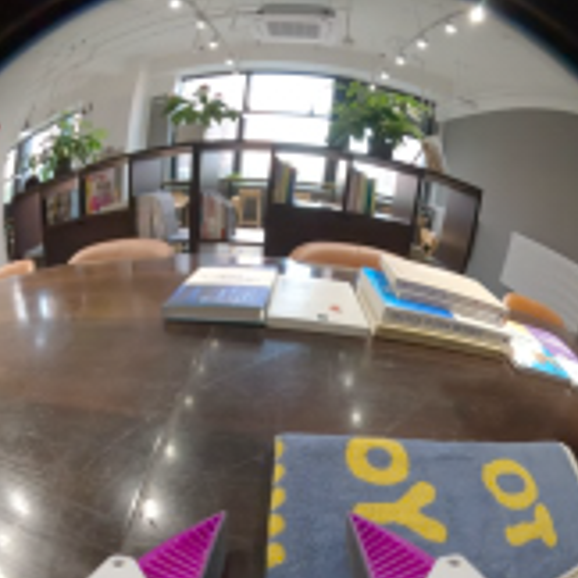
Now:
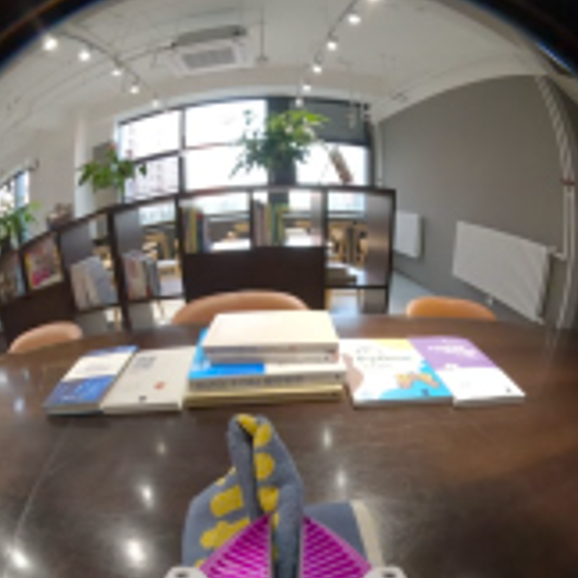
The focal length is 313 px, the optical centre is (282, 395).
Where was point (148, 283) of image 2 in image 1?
[224, 226]
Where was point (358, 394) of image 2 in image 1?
[517, 359]
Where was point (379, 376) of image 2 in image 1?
[523, 349]
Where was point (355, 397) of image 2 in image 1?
[515, 361]
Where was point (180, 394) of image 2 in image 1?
[367, 320]
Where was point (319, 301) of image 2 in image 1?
hidden
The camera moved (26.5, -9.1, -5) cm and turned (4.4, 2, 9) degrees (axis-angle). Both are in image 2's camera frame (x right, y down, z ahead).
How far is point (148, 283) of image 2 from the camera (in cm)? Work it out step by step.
Same point in image 1: (224, 226)
Lens distortion: too large to triangulate
Depth by eye ≈ 153.0 cm
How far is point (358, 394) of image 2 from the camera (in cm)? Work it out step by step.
Same point in image 1: (517, 359)
Lens distortion: too large to triangulate
Depth by eye ≈ 50.7 cm
